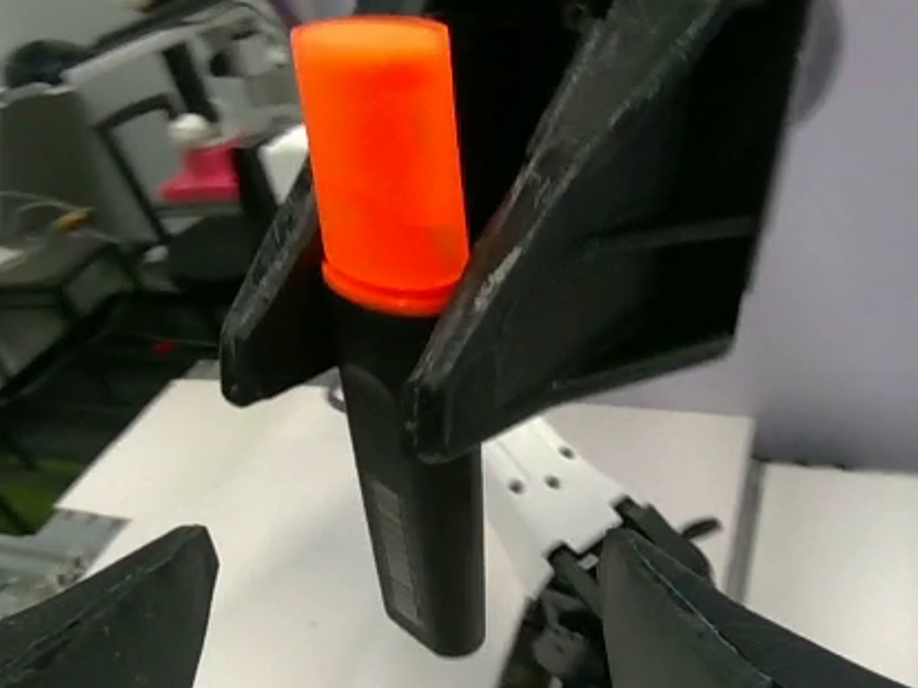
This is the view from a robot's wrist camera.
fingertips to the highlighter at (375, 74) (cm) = 7.7
